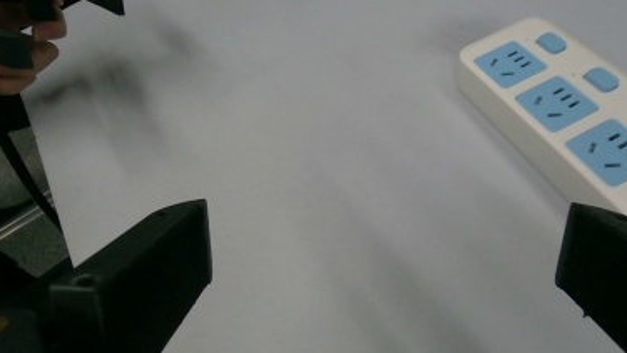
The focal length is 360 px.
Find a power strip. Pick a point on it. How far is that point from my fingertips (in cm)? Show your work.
Where the fingertips would meet: pixel (374, 205), depth ≈ 11.2 cm
Power strip: pixel (581, 126), depth ≈ 20.3 cm
Forward = object depth - fingertip depth = 20.3 - 11.2 = 9.1 cm
Right of the fingertips ≈ 12.4 cm
Down from the fingertips ≈ -3.9 cm
Total distance = √(forward² + right² + down²) = √(9.1² + 12.4² + (-3.9)²) = 15.9 cm
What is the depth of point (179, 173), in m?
0.282
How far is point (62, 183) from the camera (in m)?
0.301
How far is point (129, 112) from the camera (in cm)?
33.2
